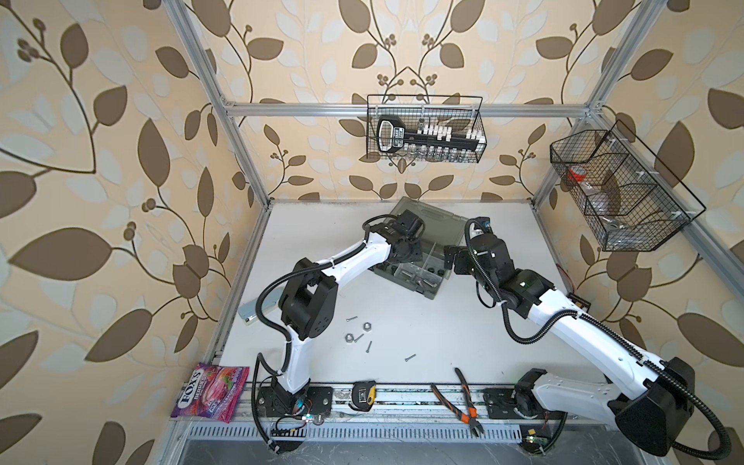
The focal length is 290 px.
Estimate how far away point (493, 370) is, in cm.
80.6
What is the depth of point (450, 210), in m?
1.186
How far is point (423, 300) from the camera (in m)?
0.944
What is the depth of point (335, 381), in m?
0.796
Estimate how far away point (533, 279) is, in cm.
54.4
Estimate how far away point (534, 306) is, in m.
0.509
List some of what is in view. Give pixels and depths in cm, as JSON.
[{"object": "yellow black tape measure", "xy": [365, 391], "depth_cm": 74.4}, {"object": "pile of silver nuts", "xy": [367, 326], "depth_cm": 88.6}]
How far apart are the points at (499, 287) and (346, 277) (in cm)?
30.4
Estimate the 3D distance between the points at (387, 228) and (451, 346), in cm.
43.9
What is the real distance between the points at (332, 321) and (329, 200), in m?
0.774
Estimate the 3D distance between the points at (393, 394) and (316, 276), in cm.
45.2
